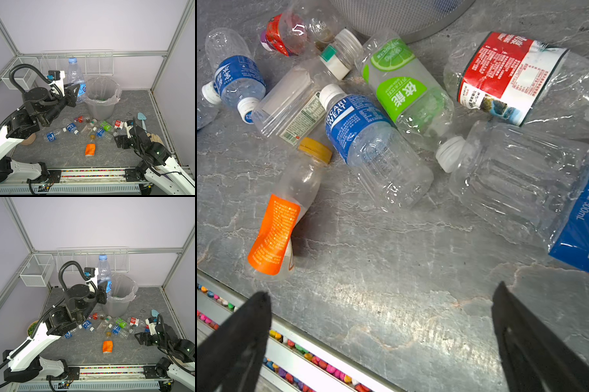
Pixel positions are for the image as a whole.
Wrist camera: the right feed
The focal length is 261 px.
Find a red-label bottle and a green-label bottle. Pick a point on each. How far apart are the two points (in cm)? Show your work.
Red-label bottle: at (508, 78), depth ≈ 22.5 cm
Green-label bottle: at (402, 86), depth ≈ 25.8 cm
Difference across the image ≈ 8.8 cm
Depth difference = 25.8 − 22.5 = 3.3 cm
Distance = √(difference across the image² + depth difference²) = √(8.8² + 3.3²) = 9.4 cm
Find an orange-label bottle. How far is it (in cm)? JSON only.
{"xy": [275, 239], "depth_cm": 27.7}
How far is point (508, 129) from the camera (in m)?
0.222
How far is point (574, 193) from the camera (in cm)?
20.2
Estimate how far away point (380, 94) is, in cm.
27.1
